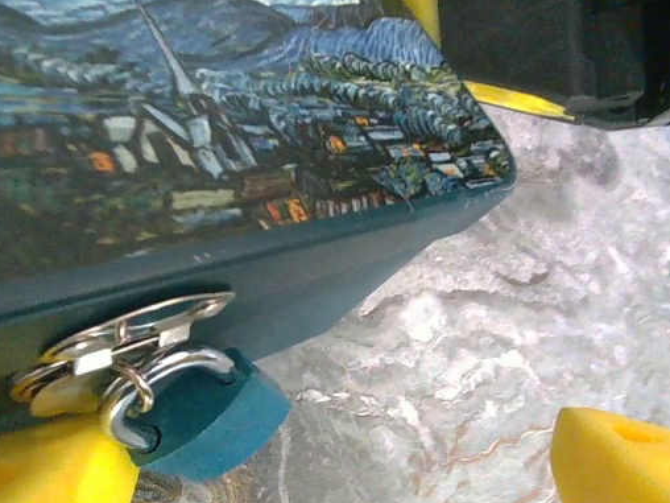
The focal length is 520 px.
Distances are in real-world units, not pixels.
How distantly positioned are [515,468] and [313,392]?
76 millimetres

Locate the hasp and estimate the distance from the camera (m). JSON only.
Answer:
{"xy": [135, 328], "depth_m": 0.060}

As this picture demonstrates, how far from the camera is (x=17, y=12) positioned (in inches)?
2.44

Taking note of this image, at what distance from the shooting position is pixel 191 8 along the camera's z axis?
7.6cm

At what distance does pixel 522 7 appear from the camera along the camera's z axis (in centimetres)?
10.7

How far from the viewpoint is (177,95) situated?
6.7 cm

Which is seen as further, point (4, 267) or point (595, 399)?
point (595, 399)

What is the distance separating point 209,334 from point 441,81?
0.064 m

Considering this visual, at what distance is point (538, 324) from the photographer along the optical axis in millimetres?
221

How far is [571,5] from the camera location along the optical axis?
4.04 inches

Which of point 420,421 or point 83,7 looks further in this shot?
point 420,421

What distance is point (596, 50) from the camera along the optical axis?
0.108 metres

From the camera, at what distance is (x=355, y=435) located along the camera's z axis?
145mm

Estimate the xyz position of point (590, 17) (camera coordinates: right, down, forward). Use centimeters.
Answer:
(5.2, -4.7, 10.4)

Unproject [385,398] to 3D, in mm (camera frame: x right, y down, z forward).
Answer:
(15, 44, 157)

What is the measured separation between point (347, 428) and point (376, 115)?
0.093m

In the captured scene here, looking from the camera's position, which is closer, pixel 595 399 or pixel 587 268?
pixel 595 399

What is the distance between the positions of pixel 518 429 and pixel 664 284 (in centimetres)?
19.7
